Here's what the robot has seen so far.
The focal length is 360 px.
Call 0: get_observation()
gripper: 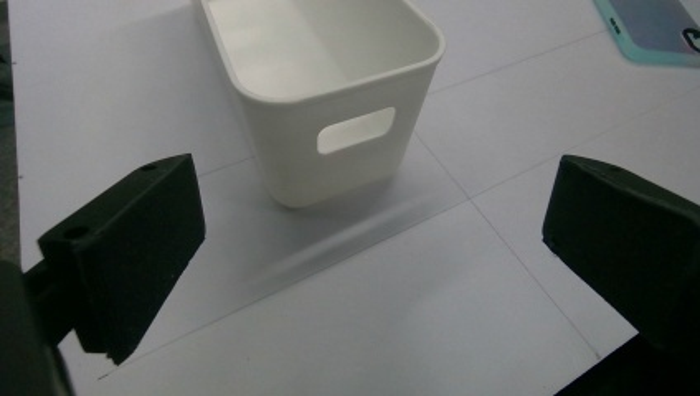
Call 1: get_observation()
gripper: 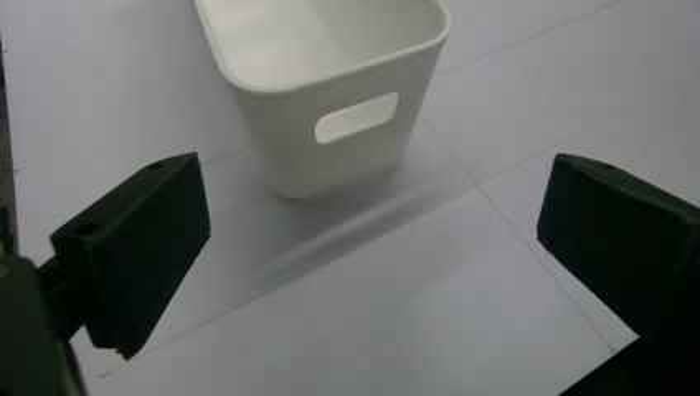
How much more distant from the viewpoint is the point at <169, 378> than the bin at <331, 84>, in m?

approx. 0.031 meters

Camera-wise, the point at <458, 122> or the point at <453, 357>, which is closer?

the point at <453, 357>

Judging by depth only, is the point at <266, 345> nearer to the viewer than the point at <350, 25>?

yes

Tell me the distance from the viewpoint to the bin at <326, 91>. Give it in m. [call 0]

approx. 0.141 meters

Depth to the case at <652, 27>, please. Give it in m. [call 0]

approx. 0.344 meters

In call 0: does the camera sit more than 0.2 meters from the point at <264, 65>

yes

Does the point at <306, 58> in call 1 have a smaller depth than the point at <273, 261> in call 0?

no

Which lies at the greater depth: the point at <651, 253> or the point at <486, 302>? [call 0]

the point at <486, 302>

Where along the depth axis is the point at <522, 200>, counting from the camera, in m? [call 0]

approx. 0.232 meters

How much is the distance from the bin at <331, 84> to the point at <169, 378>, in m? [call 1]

approx. 0.151 meters

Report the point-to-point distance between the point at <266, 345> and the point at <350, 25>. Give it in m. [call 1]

approx. 0.210 meters

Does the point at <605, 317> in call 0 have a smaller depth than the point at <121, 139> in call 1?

yes

